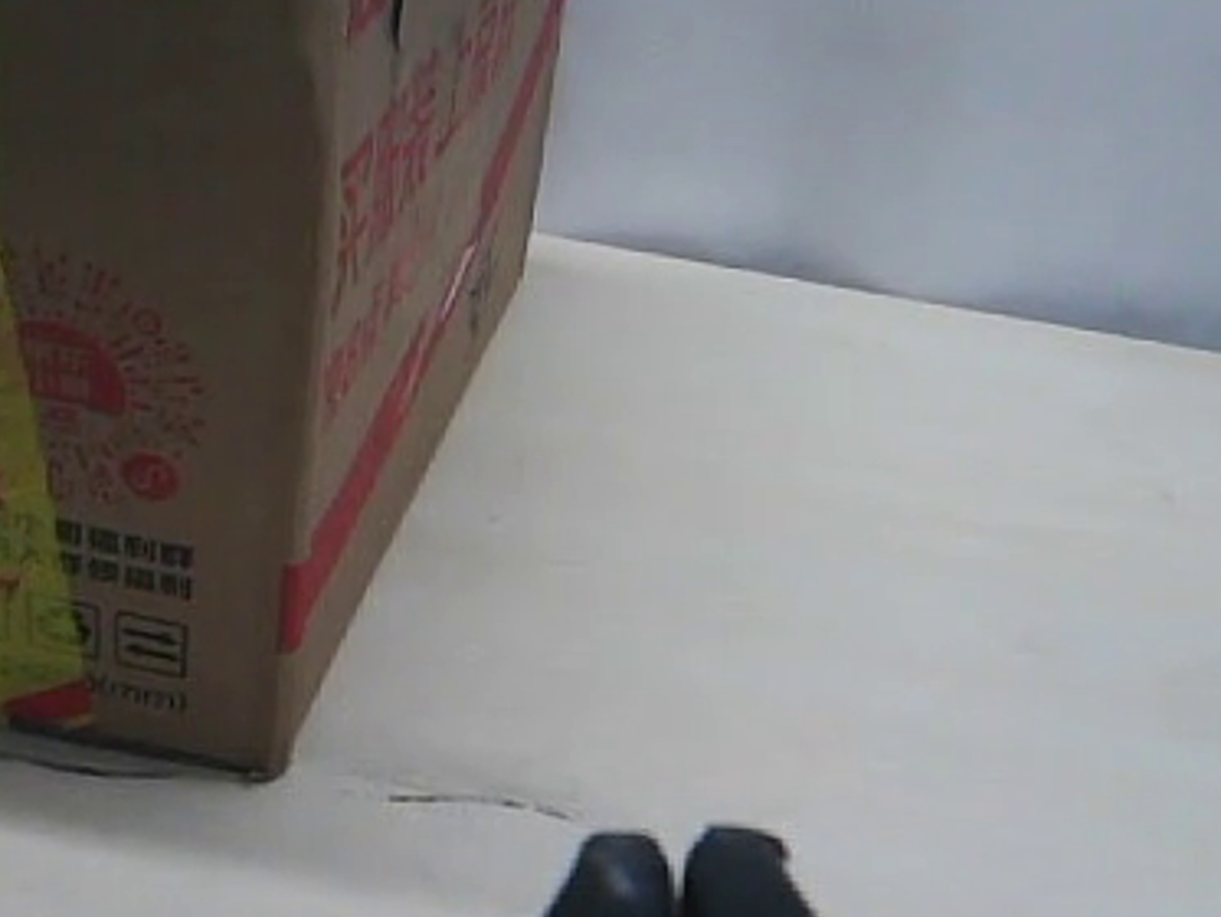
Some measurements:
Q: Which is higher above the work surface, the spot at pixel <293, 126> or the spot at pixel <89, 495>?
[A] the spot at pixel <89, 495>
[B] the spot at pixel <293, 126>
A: [B] the spot at pixel <293, 126>
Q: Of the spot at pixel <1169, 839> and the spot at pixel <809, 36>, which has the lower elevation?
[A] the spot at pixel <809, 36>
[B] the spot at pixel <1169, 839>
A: [B] the spot at pixel <1169, 839>
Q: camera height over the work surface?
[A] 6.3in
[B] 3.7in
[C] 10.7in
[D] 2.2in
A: [C] 10.7in
